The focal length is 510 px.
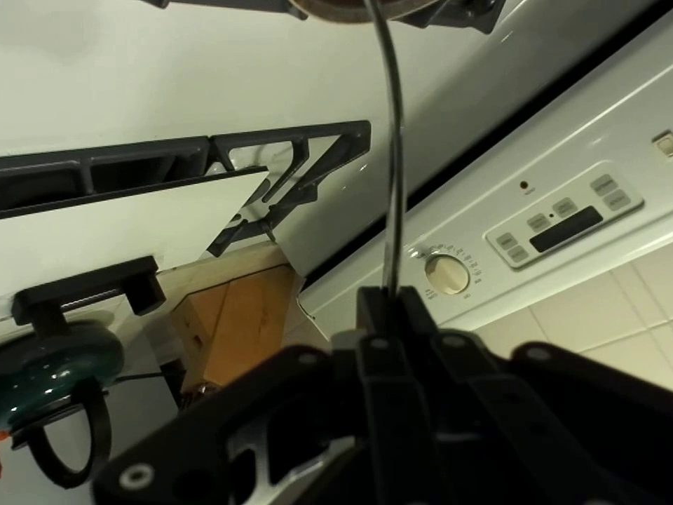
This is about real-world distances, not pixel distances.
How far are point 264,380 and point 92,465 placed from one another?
67.7 cm

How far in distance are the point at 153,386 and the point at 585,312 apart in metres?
0.947

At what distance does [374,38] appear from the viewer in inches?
17.09

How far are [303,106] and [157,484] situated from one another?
440 millimetres

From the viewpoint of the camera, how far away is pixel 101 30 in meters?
0.279

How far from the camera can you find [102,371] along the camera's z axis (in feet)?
2.366

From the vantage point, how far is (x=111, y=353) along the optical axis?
29.00 inches

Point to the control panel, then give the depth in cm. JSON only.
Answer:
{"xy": [557, 217], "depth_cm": 52.6}

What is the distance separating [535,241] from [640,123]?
149 mm

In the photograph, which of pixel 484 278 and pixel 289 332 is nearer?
pixel 484 278

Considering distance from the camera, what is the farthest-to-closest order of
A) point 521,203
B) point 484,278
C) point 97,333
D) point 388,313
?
point 97,333 > point 484,278 > point 521,203 > point 388,313

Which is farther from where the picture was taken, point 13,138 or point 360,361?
point 13,138

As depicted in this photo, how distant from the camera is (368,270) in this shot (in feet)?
2.317

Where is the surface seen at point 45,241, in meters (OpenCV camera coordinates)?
(-0.236, -0.009, 0.401)

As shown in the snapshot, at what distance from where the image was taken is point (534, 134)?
0.496 metres

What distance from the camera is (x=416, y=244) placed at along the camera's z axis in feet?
2.088

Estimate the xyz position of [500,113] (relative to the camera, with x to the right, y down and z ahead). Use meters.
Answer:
(0.170, -0.144, 0.549)

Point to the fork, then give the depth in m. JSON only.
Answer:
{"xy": [397, 160], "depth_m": 0.181}

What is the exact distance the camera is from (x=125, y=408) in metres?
1.143
